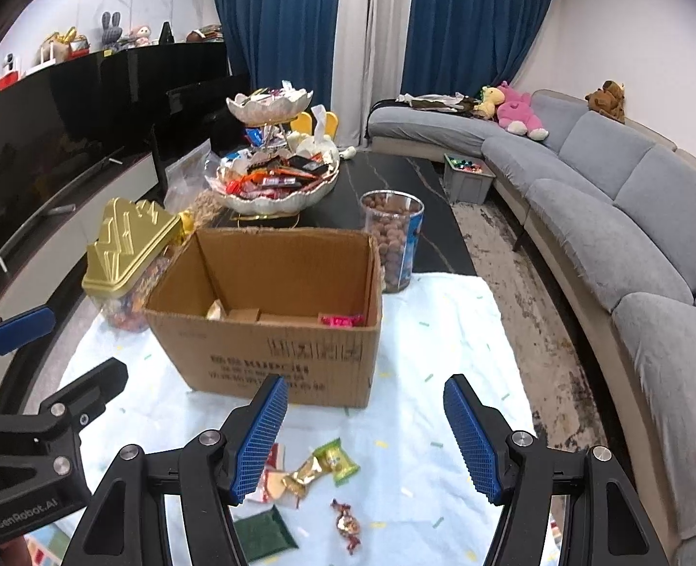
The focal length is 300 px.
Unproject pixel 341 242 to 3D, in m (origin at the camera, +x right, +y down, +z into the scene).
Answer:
(-0.008, -0.048, 0.353)

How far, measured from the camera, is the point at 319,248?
35.9 cm

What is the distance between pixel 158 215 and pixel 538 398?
1079mm

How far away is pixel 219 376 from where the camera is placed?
303mm

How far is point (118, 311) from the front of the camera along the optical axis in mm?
377

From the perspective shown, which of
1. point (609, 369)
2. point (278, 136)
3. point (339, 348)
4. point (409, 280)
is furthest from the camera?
point (278, 136)

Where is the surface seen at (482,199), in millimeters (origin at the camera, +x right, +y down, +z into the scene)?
(806, -514, 1637)

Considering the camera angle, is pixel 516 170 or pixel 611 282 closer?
pixel 611 282

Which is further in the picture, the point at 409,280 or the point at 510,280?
the point at 510,280

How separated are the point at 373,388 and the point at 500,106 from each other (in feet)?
8.255

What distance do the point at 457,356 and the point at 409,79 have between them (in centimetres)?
258.5

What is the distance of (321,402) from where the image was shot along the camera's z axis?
32.6cm

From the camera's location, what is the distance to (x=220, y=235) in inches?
13.91

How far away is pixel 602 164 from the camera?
3.765 feet

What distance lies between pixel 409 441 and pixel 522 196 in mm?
1280

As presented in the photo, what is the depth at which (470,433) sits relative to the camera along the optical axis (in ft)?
0.262

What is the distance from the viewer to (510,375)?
1.196ft
